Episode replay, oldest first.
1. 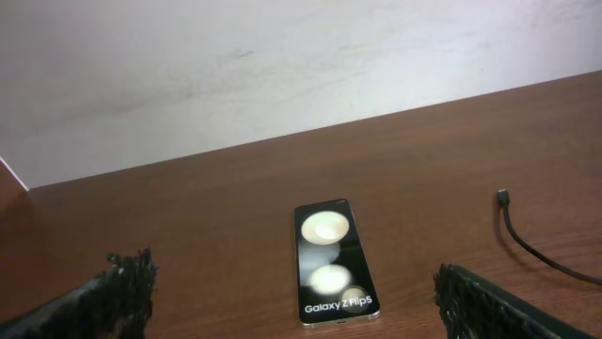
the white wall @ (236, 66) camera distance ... 55.7cm
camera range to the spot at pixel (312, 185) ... 45.2cm
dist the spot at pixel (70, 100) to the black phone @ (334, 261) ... 56.6cm
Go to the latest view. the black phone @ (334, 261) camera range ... 31.7cm
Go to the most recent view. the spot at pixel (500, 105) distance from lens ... 56.4cm
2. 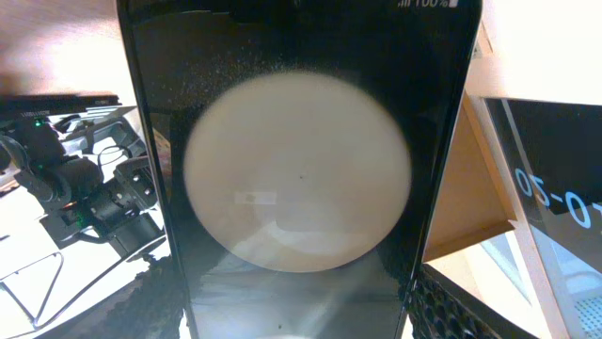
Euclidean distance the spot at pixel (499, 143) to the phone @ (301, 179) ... 102.5cm
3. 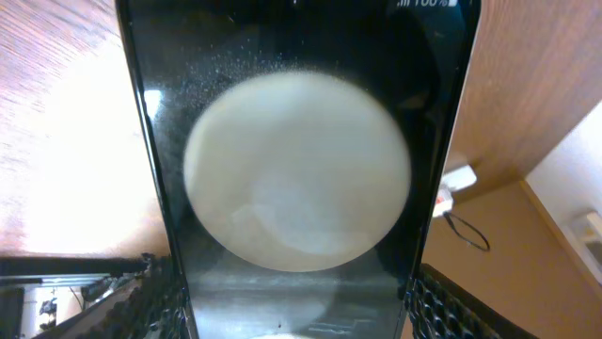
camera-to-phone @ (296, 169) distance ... 7.4cm
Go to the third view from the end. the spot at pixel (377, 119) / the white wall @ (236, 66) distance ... 29.1cm
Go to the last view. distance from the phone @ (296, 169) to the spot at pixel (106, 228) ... 35.7cm
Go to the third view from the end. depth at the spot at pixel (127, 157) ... 62.4cm
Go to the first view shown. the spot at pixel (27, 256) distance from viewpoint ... 43.2cm
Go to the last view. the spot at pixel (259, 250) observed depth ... 8.4cm
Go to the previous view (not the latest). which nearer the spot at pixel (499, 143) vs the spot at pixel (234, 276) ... the spot at pixel (234, 276)
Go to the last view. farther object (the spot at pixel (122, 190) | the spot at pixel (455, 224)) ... the spot at pixel (455, 224)
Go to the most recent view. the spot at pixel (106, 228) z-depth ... 34.6cm
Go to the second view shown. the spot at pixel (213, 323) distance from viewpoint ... 9.8cm
